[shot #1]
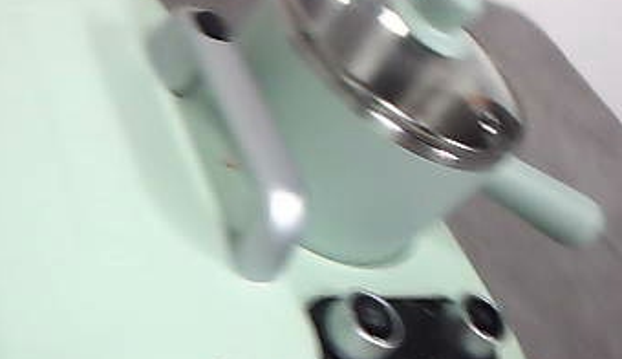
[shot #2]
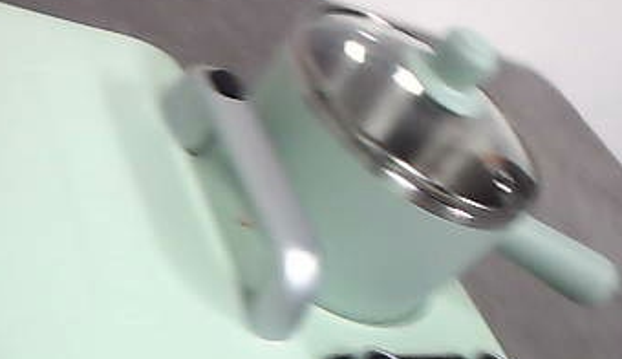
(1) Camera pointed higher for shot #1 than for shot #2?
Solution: no
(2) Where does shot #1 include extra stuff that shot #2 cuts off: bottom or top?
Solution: bottom
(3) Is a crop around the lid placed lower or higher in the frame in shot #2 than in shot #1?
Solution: lower
